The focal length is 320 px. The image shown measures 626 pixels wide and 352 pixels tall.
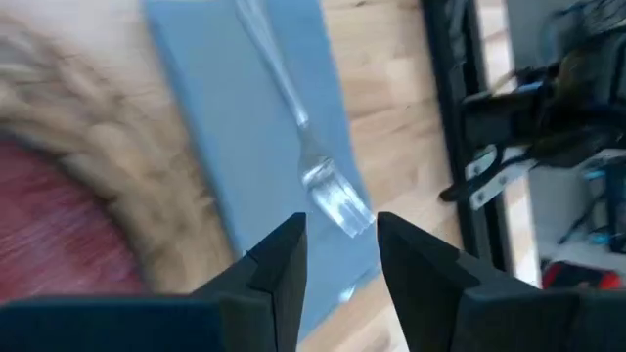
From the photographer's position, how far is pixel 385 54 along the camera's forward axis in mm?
272

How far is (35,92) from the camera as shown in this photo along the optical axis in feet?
0.47

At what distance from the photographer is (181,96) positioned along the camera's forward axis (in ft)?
0.58

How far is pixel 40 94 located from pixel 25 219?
60mm

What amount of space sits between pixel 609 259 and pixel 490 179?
2.97m

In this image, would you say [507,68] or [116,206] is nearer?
[116,206]

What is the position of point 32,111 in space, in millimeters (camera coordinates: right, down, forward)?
(-127, -29, 143)

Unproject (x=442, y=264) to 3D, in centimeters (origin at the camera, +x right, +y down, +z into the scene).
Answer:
(2.8, 1.9, 6.9)

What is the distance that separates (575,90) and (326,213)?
0.23 m

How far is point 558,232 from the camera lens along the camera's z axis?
244.7 cm

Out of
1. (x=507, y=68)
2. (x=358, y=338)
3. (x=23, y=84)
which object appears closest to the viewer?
(x=23, y=84)

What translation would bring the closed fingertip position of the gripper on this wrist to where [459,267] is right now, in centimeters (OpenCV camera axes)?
(2.1, 0.1, -4.1)

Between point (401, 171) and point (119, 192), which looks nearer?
point (119, 192)

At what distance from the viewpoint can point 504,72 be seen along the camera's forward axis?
370 mm

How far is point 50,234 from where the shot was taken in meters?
0.13

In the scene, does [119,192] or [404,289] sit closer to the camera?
[404,289]

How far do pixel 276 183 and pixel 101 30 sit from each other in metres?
0.12

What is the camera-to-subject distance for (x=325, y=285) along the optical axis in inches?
9.15

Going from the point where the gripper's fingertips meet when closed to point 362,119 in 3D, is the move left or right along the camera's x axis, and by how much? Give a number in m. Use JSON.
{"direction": "right", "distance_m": 0.030}

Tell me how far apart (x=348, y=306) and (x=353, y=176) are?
0.10m

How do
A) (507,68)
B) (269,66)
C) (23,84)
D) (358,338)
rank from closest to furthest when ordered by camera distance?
(23,84), (269,66), (358,338), (507,68)

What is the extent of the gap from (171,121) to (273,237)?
0.408 feet

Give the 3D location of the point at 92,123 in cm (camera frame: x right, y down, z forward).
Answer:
(-10.9, -2.6, 15.6)

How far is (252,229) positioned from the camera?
199 millimetres

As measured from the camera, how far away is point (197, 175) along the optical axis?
0.18 m

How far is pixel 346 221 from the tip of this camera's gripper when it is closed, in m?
0.14

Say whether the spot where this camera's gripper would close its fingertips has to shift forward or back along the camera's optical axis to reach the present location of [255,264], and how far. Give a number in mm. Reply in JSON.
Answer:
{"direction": "back", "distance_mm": 40}
